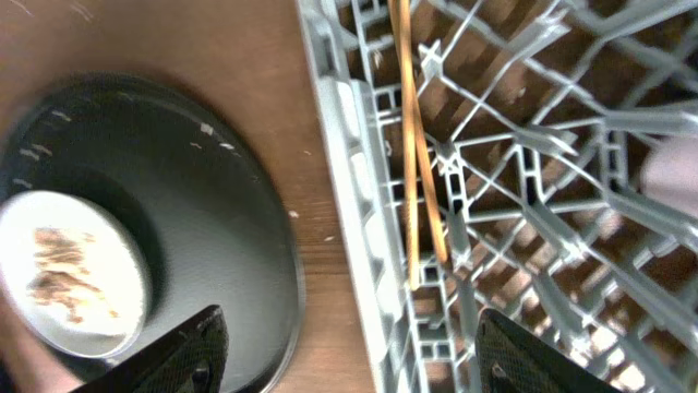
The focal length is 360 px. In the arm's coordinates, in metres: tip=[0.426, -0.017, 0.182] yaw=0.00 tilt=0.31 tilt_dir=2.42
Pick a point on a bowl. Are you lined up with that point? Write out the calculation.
Bowl: at (73, 276)
Going straight down, the gripper lands at: (403, 191)
Gap right in the picture ≈ -0.339 m
Gap up in the picture ≈ -0.113 m
Picture right, in the arm's axes = (cos(yaw), sin(yaw)) = (cos(0.00), sin(0.00)) = (1.000, 0.000)
Picture up, in the arm's axes = (-sin(yaw), cos(yaw)) = (0.000, 1.000)
Move = gap right × picture right + gap up × picture up = -0.339 × (1.000, 0.000) + (-0.113) × (0.000, 1.000) = (-0.339, -0.113) m
New position = tip + move = (0.426, -0.017) + (-0.339, -0.113) = (0.087, -0.130) m
Length of the move = √((-0.339)² + (-0.113)²) = 0.357 m
Lined up (within 0.02 m)? 0.357 ≥ 0.02, so no
